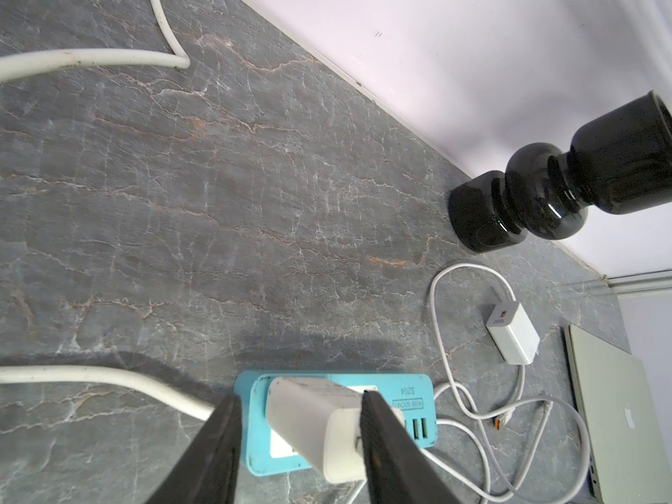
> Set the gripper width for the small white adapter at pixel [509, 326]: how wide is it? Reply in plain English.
Around 49 millimeters across.
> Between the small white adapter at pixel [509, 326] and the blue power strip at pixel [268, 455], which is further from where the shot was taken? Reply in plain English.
The small white adapter sits farther back.
